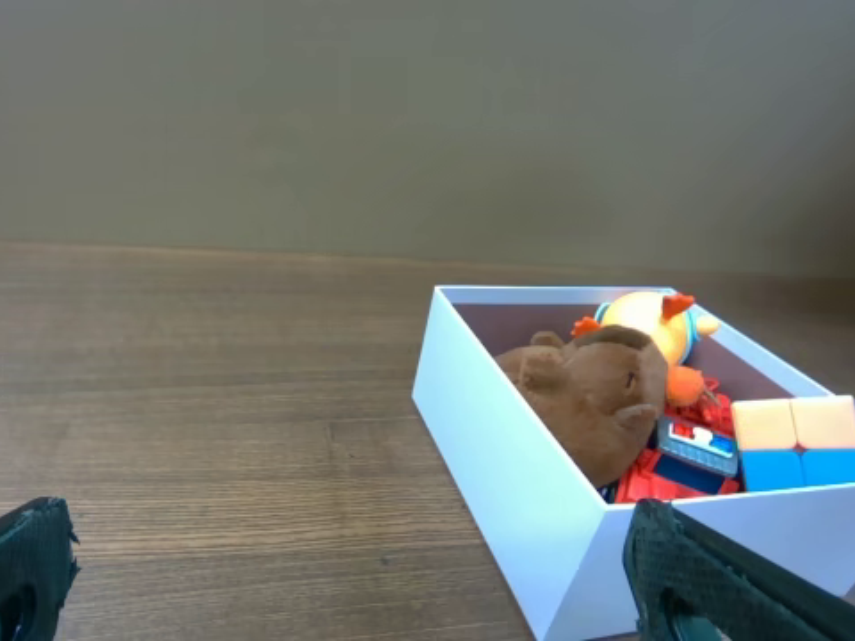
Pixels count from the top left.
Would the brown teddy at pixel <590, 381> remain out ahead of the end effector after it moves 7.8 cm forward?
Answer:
yes
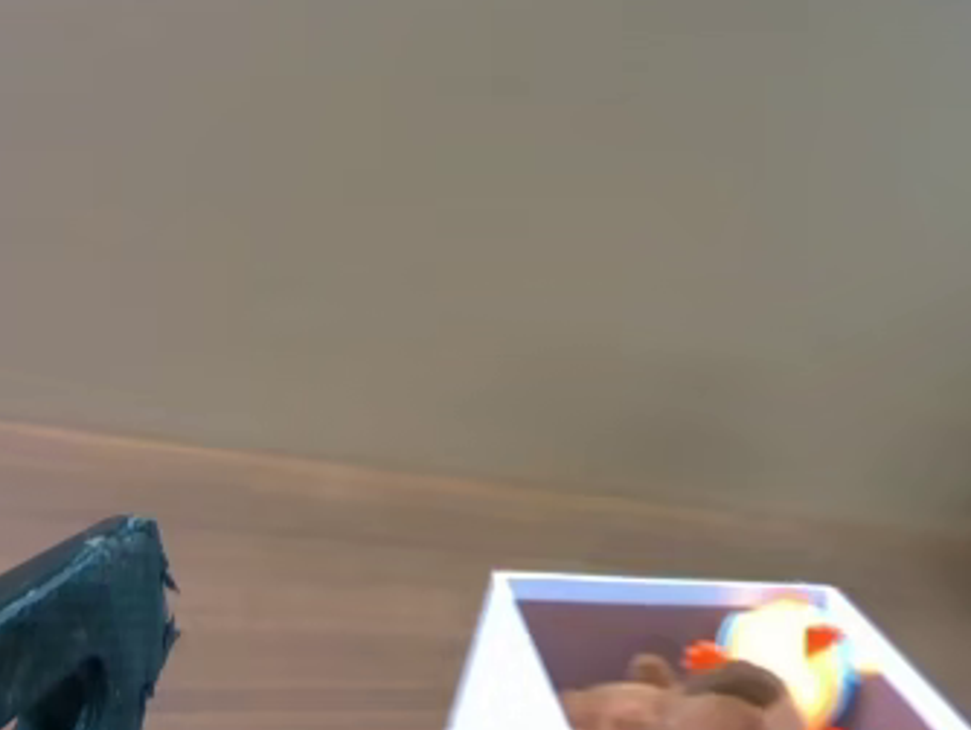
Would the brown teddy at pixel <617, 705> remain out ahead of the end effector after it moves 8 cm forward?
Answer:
yes
